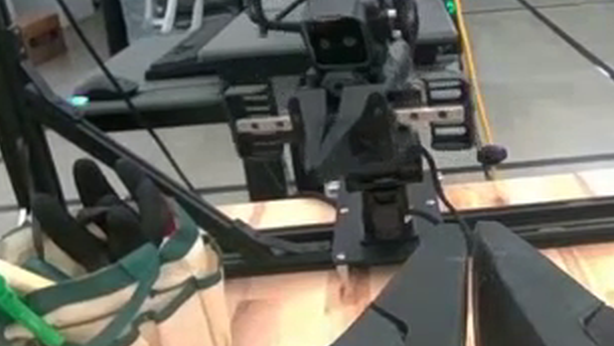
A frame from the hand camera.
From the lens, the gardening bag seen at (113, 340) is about 20 inches away.
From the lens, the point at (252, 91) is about 20 inches away.
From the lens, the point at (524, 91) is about 145 inches away.
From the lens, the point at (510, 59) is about 169 inches away.
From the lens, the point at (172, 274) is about 21 inches away.
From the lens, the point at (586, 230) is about 27 inches away.
